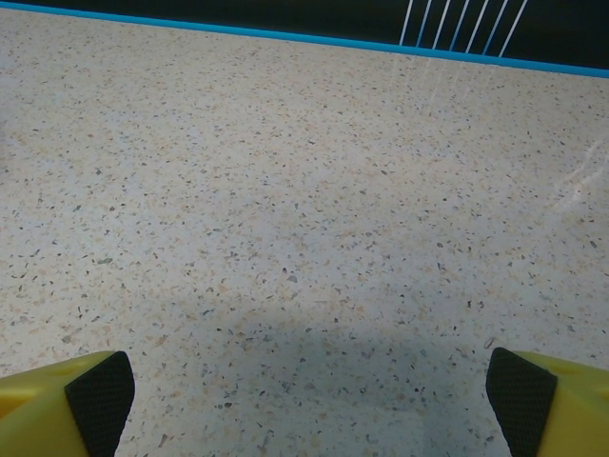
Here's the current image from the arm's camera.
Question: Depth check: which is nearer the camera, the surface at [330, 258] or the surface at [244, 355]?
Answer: the surface at [244, 355]

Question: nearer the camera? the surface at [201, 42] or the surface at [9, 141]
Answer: the surface at [9, 141]

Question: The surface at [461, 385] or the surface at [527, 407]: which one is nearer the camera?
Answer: the surface at [527, 407]

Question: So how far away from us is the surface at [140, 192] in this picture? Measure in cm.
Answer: roughly 23.2 cm

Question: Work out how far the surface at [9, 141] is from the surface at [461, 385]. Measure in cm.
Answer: roughly 31.9 cm

